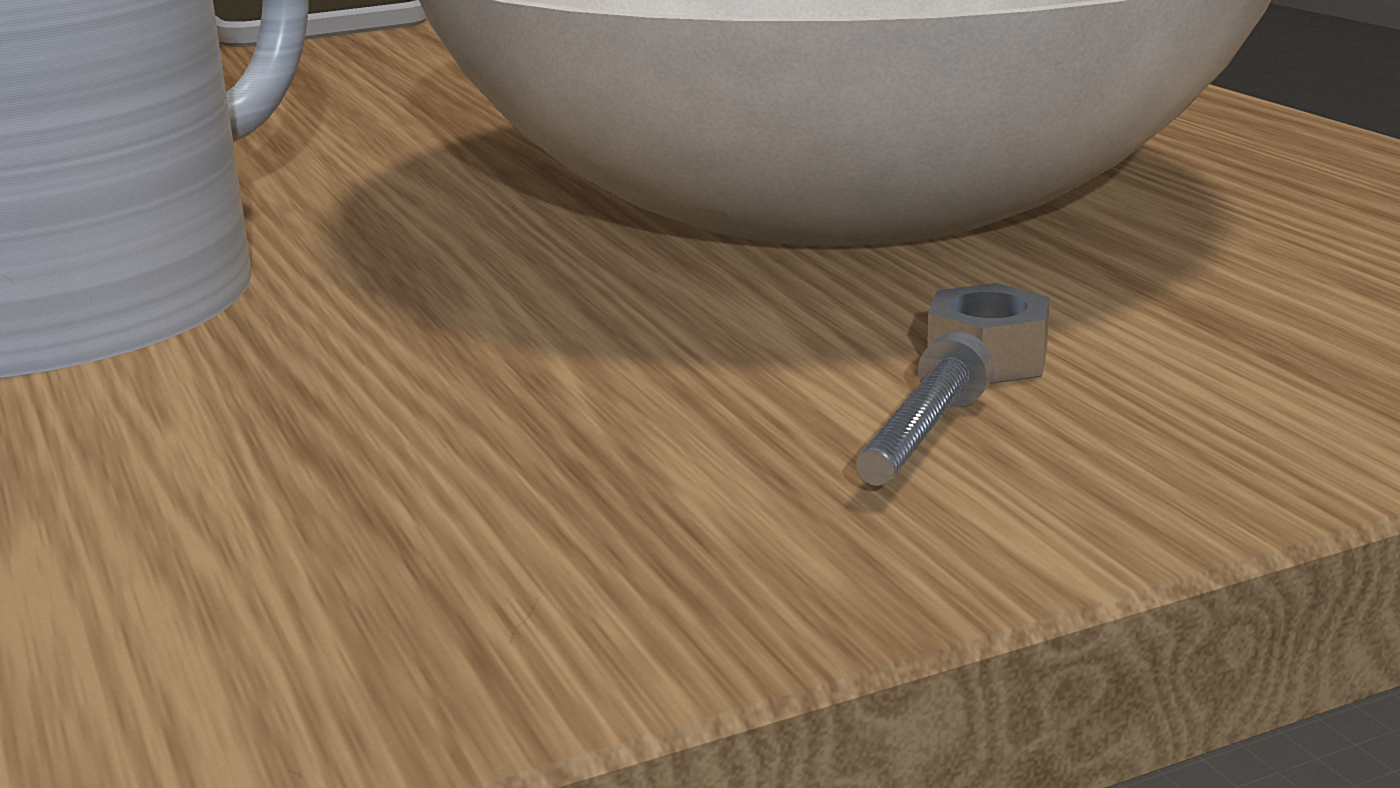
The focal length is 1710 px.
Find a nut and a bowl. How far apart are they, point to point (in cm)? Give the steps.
Nut: pixel (997, 325), depth: about 28.0 cm
Bowl: pixel (841, 101), depth: about 29.3 cm
Gap in the image plane: about 4.6 cm
Depth gap = 29.3 - 28.0 = 1.3 cm
Distance = sqrt(gap in the image plane^2 + depth gap^2) = sqrt(4.6^2 + 1.3^2) = 4.8 cm
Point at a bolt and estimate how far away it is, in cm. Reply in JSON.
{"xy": [940, 389], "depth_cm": 26.2}
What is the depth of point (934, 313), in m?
0.286
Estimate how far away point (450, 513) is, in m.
0.247
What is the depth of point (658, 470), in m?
0.258
